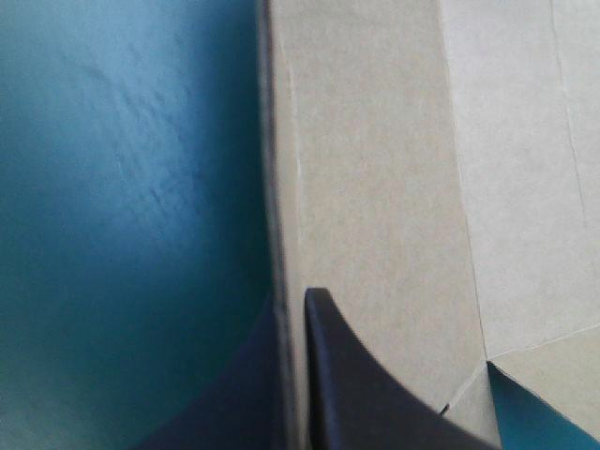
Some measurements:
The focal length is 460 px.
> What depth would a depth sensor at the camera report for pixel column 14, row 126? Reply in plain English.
Maybe 10.6 inches.
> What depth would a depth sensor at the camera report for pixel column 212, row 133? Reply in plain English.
Maybe 11.7 inches.
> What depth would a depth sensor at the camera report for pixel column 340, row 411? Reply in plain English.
Maybe 2.6 inches.
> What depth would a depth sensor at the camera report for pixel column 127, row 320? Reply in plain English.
Maybe 10.7 inches.
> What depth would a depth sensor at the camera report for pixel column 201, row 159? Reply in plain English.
Maybe 11.6 inches.
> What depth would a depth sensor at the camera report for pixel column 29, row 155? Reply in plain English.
Maybe 10.6 inches.
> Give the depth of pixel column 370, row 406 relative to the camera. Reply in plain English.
Close to 2.7 inches.
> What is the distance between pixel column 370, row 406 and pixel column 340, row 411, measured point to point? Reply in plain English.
Somewhere around 0.2 inches.
